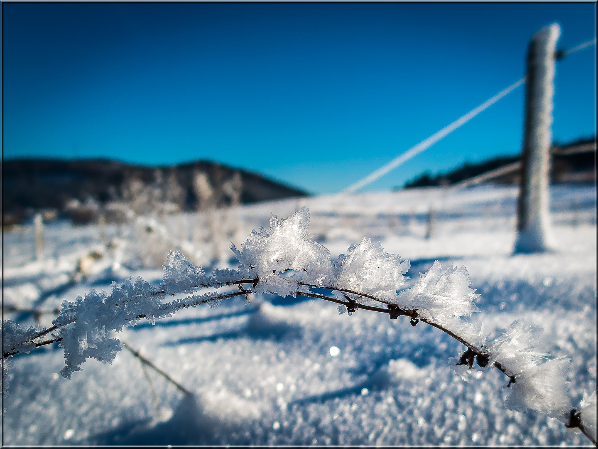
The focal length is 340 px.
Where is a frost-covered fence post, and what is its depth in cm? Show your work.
Location: (536, 144)
Edge pixels: (531, 251), (545, 27)
Apparent size = sqrt((545 - 531)^2 + (251 - 27)^2) = 224 px
Actual size ≈ 110.0 cm
Depth = focal length * actual size / apparent size = 340 * 110.0 / 224 = 167.0 cm
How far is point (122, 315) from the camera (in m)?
0.402
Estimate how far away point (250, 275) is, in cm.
40.0
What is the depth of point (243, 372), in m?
0.786
